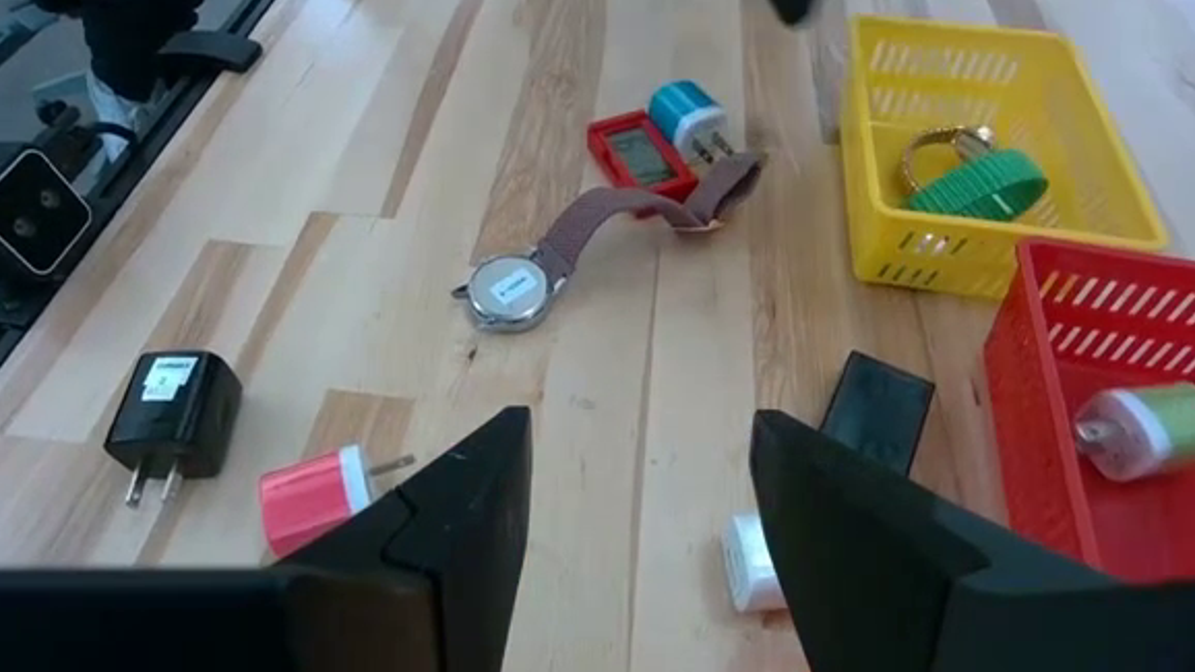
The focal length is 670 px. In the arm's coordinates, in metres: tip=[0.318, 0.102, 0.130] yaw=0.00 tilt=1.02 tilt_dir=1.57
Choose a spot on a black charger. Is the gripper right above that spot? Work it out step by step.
Black charger: at (172, 412)
Going straight down, the gripper lands at: (608, 643)
Offset right in the picture ~ -0.155 m
Offset up in the picture ~ 0.067 m
Picture right, in the arm's axes = (cos(yaw), sin(yaw)) = (cos(0.00), sin(0.00)) = (1.000, 0.000)
Picture up, in the arm's axes = (-sin(yaw), cos(yaw)) = (0.000, 1.000)
Move = offset right * picture right + offset up * picture up = -0.155 * (1.000, 0.000) + 0.067 * (0.000, 1.000) = (-0.155, 0.067) m
Target = tip + move = (0.318, 0.102) + (-0.155, 0.067) = (0.163, 0.169) m
Length of the move = sqrt((-0.155)**2 + 0.067**2) = 0.169 m
Lined up (within 0.02 m)? 0.169 >= 0.02, so no
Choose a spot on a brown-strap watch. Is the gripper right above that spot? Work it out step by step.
Brown-strap watch: at (540, 265)
Going straight down, the gripper lands at: (608, 643)
Offset right in the picture ~ -0.028 m
Offset up in the picture ~ 0.155 m
Picture right, in the arm's axes = (cos(yaw), sin(yaw)) = (cos(0.00), sin(0.00)) = (1.000, 0.000)
Picture up, in the arm's axes = (-sin(yaw), cos(yaw)) = (0.000, 1.000)
Move = offset right * picture right + offset up * picture up = -0.028 * (1.000, 0.000) + 0.155 * (0.000, 1.000) = (-0.028, 0.155) m
Target = tip + move = (0.318, 0.102) + (-0.028, 0.155) = (0.290, 0.257) m
Length of the move = sqrt((-0.028)**2 + 0.155**2) = 0.158 m
Lined up (within 0.02 m)? 0.158 >= 0.02, so no
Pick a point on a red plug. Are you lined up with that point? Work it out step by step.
Red plug: at (321, 493)
Going straight down, the gripper lands at: (608, 643)
Offset right in the picture ~ -0.096 m
Offset up in the picture ~ 0.039 m
Picture right, in the arm's axes = (cos(yaw), sin(yaw)) = (cos(0.00), sin(0.00)) = (1.000, 0.000)
Picture up, in the arm's axes = (-sin(yaw), cos(yaw)) = (0.000, 1.000)
Move = offset right * picture right + offset up * picture up = -0.096 * (1.000, 0.000) + 0.039 * (0.000, 1.000) = (-0.096, 0.039) m
Target = tip + move = (0.318, 0.102) + (-0.096, 0.039) = (0.222, 0.141) m
Length of the move = sqrt((-0.096)**2 + 0.039**2) = 0.104 m
Lined up (within 0.02 m)? 0.104 >= 0.02, so no
